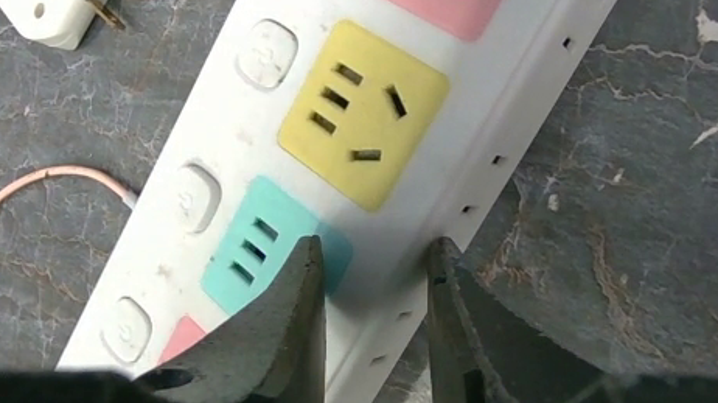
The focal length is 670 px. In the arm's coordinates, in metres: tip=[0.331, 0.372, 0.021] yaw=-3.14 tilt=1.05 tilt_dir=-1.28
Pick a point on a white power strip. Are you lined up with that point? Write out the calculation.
White power strip: at (488, 134)
Spot straight below the gripper: (382, 250)
Error right in the image ≈ 0.026 m
Error up in the image ≈ 0.024 m
Image right, in the arm's axes = (cos(yaw), sin(yaw)) = (cos(-3.14), sin(-3.14)) = (-1.000, -0.002)
Image up, in the arm's axes = (-sin(yaw), cos(yaw)) = (0.002, -1.000)
Move = error right × image right + error up × image up = 0.026 × (-1.000, -0.002) + 0.024 × (0.002, -1.000) = (-0.026, -0.024) m
New position = tip + move = (0.331, 0.372) + (-0.026, -0.024) = (0.305, 0.348) m
Distance to move = √((-0.026)² + (-0.024)²) = 0.035 m
Lined up (within 0.02 m)? 0.035 ≥ 0.02, so no
